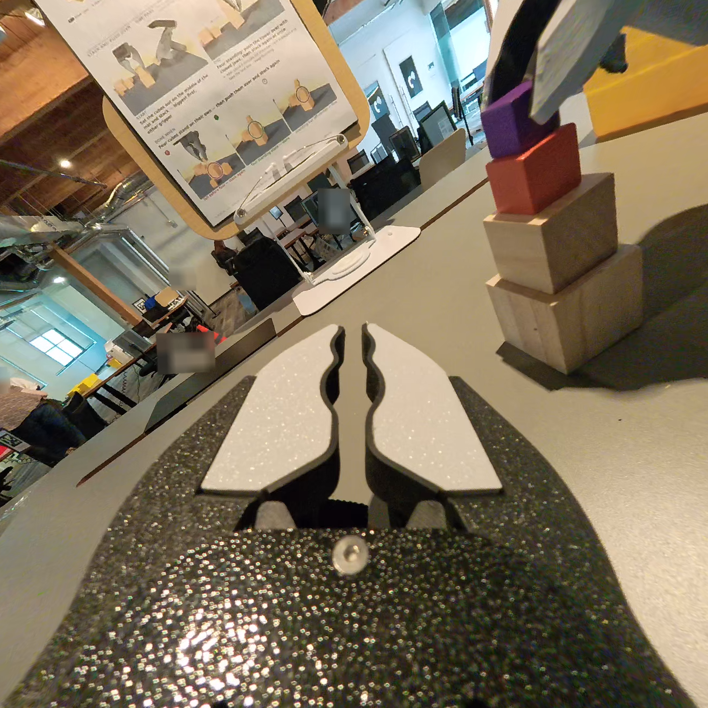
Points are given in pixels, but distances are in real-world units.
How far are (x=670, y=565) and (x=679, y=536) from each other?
11 mm

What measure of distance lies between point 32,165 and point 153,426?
18.849ft

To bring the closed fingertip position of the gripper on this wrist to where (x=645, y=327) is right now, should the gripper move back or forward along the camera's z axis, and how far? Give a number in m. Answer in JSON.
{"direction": "forward", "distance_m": 0.021}

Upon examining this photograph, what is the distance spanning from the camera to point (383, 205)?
2481mm

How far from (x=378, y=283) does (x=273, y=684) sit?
0.39 metres

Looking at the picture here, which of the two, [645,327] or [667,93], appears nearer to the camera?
[645,327]

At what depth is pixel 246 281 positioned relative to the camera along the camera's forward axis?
262.1cm

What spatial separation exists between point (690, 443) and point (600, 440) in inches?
1.11

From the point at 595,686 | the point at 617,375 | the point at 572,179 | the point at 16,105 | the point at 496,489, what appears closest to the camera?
the point at 595,686

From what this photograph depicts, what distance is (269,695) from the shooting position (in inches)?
1.45

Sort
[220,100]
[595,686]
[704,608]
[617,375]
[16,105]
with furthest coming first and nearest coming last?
1. [16,105]
2. [220,100]
3. [617,375]
4. [704,608]
5. [595,686]

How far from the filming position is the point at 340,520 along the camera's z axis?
0.583 ft

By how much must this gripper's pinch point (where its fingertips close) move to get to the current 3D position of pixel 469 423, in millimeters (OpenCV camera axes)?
(32, 29, -63)

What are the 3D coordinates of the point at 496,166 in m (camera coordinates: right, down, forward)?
(0.066, -0.086, 0.136)

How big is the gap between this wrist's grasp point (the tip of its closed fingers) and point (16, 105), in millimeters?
4998

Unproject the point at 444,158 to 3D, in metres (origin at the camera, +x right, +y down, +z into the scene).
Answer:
(0.547, -1.183, 1.796)

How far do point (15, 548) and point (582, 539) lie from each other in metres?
0.65

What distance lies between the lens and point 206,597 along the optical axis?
0.04 m

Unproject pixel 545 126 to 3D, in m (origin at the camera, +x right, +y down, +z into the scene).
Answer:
(0.079, -0.094, 0.123)

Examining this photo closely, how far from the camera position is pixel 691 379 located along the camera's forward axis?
136 mm

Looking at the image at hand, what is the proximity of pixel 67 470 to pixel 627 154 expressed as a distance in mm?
909

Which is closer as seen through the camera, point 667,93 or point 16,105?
point 667,93

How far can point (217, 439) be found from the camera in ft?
0.24

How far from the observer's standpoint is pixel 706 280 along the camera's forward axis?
0.17 m

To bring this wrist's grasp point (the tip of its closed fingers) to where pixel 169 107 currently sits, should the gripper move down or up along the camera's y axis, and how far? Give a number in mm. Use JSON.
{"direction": "up", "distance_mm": 335}

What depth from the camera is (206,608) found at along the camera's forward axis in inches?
1.72
